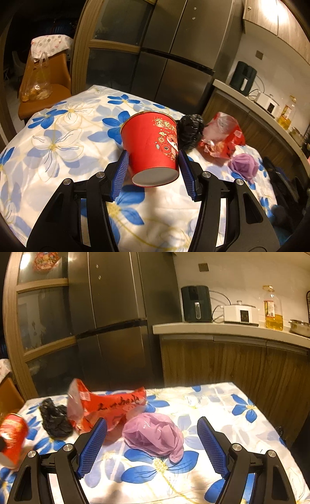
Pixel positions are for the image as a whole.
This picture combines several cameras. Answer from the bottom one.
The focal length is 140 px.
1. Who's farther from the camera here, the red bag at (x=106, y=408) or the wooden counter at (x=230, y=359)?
The wooden counter.
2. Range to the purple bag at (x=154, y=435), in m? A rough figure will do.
0.16 meters.
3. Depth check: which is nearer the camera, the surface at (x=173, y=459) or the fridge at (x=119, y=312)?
The surface at (x=173, y=459).
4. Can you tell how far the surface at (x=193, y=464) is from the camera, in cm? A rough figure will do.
15 centimeters.
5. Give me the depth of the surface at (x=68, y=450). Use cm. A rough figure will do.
6 centimeters.
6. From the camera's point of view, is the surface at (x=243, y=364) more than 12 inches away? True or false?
True.
